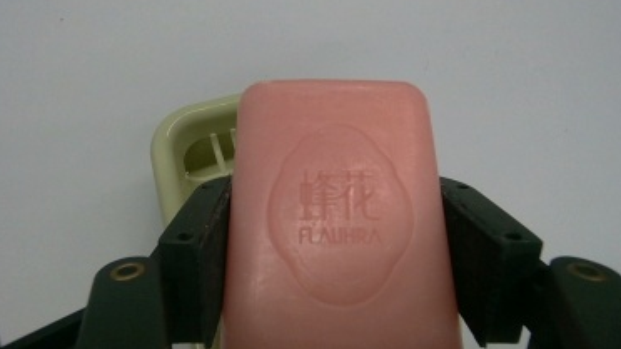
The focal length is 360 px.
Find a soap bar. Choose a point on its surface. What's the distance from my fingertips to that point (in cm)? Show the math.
Where the fingertips would meet: at (323, 206), depth ≈ 11.4 cm
Soap bar: at (339, 306), depth ≈ 7.0 cm
Ahead = object depth - fingertip depth = 7.0 - 11.4 = -4.4 cm
Right of the fingertips ≈ 0.0 cm
Down from the fingertips ≈ 1.6 cm
Total distance = sqrt(ahead^2 + right^2 + down^2) = sqrt((-4.4)^2 + 0.0^2 + 1.6^2) = 4.7 cm
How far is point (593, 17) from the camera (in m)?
0.23
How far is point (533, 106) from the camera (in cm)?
19.8
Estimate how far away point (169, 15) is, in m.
0.22
